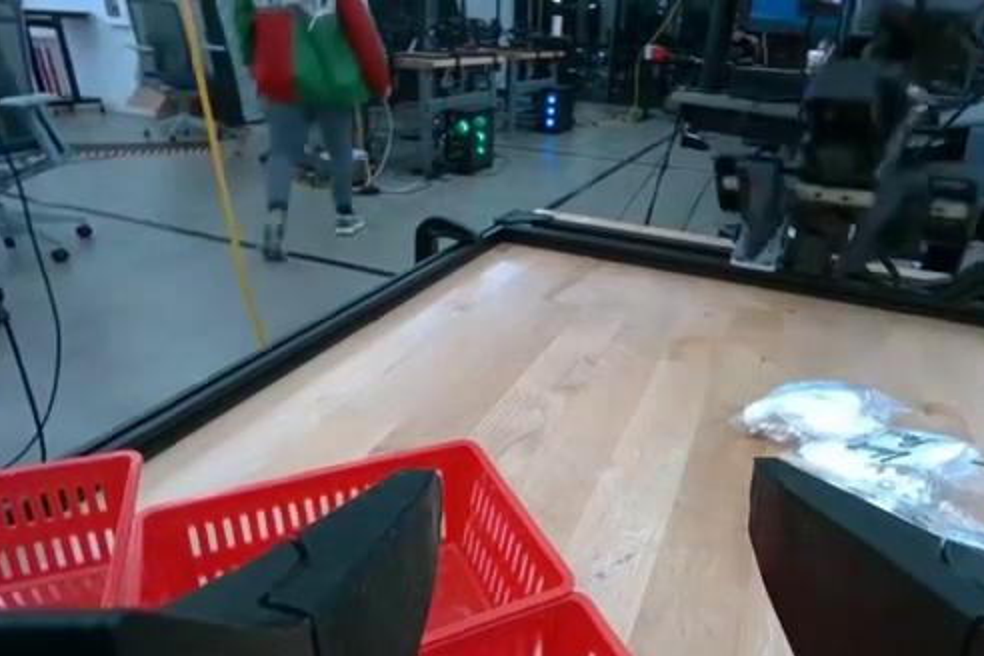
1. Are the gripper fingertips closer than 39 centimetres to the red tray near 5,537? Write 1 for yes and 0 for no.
1
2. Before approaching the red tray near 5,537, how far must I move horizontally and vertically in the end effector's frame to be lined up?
left: 24.9 centimetres and down: 11.6 centimetres
